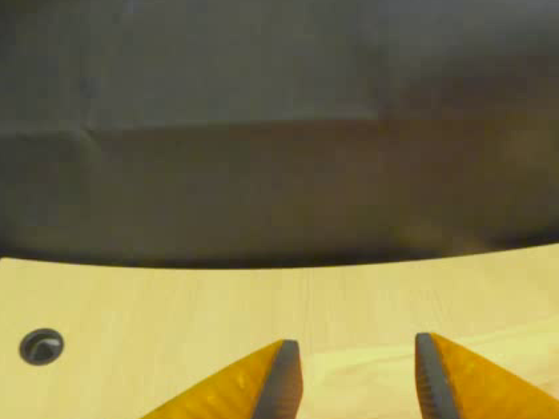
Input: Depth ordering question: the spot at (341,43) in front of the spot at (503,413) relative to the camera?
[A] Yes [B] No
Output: B
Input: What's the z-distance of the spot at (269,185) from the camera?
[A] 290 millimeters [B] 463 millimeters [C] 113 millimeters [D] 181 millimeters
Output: B
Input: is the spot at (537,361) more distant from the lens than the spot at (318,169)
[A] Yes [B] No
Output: B
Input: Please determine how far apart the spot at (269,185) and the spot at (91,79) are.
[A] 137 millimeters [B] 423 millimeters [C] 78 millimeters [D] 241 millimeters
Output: D
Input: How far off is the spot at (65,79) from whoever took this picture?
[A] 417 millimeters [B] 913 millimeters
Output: A
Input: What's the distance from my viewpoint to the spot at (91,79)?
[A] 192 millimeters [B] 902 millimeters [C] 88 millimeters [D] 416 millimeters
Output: D
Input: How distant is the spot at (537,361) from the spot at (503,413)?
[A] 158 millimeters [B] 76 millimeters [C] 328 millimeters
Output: C
